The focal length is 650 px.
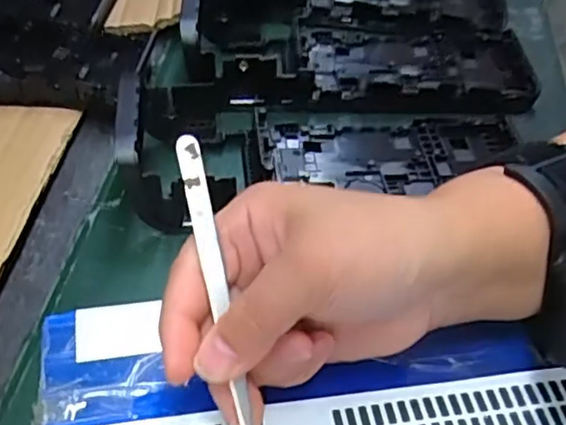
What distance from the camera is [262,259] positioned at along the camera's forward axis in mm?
232

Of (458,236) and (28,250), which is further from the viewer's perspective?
(28,250)

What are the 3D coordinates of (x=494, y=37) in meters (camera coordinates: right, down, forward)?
(0.139, -0.112, 0.477)

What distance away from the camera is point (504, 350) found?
0.911ft

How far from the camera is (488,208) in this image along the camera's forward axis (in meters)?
0.238

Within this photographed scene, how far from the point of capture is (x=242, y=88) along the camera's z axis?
1.338ft

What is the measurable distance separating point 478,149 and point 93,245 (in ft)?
0.714

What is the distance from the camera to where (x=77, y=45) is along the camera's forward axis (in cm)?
43.5

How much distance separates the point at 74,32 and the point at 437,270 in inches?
12.32

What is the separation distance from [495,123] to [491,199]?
0.534 ft

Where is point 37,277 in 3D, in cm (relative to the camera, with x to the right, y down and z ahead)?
(-11.9, 3.2, 30.4)

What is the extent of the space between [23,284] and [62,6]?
0.818 feet

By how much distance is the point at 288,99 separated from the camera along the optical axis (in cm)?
41.3

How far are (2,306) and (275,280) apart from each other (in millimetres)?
146

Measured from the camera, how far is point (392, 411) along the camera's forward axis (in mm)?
246

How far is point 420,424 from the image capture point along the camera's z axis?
243 millimetres

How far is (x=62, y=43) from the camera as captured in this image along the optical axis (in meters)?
0.436

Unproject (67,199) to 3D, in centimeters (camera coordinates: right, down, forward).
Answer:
(-11.6, -0.6, 34.3)

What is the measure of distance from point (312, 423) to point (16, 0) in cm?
40.8
